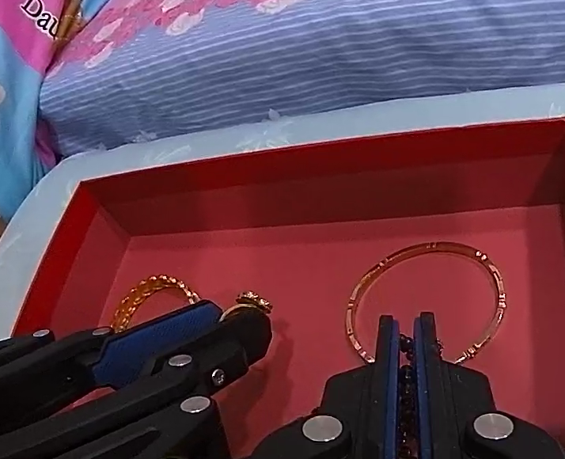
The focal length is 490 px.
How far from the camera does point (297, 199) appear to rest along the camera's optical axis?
0.708 ft

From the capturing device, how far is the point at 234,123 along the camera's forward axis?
1.176 ft

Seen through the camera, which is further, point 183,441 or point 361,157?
point 361,157

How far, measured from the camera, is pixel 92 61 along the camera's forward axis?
1.368 feet

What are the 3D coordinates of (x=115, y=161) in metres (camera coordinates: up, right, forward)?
(0.050, -0.131, 0.362)

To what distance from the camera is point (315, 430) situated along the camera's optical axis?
0.260 ft

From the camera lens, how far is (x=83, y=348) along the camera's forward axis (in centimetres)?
15.0

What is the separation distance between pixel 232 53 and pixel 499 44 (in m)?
0.179

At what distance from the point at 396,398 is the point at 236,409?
0.119m

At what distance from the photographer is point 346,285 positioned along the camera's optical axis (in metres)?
0.202

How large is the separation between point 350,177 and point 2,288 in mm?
291

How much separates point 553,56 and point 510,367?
0.186 metres

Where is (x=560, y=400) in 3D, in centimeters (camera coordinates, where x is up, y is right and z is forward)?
(-5.8, 8.8, 13.5)

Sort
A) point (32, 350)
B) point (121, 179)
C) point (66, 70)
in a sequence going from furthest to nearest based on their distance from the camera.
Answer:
point (66, 70) → point (121, 179) → point (32, 350)

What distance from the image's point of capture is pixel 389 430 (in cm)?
7.8

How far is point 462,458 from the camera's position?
0.071 metres

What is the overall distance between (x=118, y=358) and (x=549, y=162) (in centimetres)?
16.6

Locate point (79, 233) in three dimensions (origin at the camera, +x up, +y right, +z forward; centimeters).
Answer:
(-0.3, -11.1, 24.9)

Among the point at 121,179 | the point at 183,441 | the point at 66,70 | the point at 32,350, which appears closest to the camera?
the point at 183,441

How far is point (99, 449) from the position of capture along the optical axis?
0.086 metres

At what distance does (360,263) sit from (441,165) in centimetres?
5.4

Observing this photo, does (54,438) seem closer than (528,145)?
Yes
